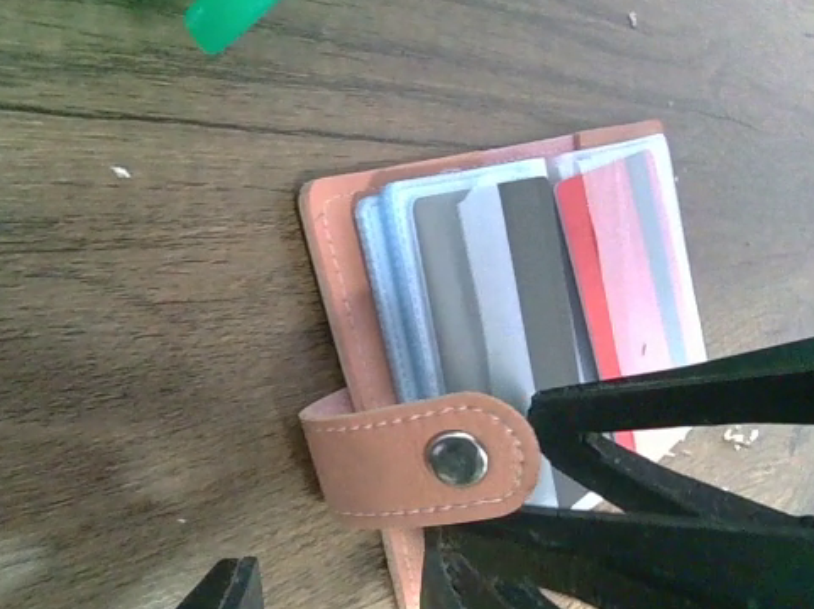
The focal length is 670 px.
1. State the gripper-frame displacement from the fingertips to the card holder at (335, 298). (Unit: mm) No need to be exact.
Left: 1 mm / up: 26 mm / forward: 52 mm
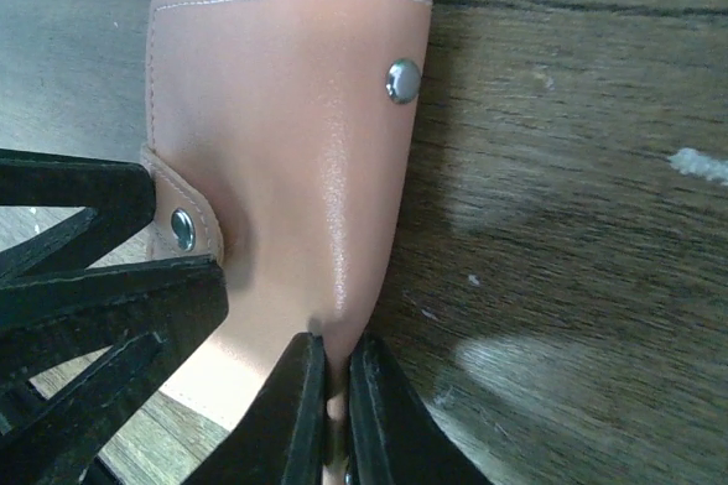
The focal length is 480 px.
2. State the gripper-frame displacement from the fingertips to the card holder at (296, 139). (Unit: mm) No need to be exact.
Left: 7 mm / up: 44 mm / forward: 7 mm
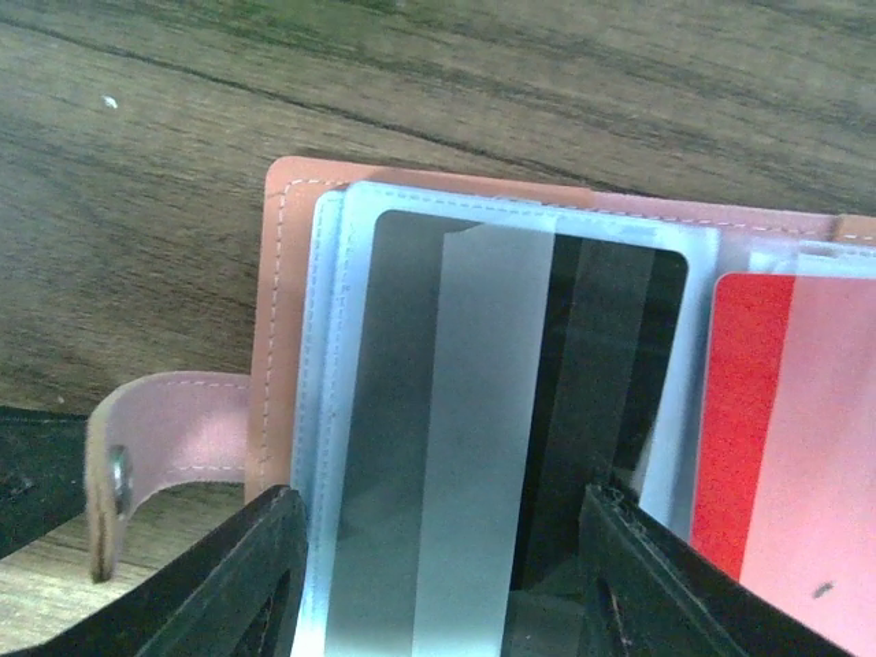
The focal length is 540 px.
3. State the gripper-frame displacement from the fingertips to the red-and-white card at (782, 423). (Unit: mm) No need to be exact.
Right: 59 mm / up: 17 mm / forward: 6 mm
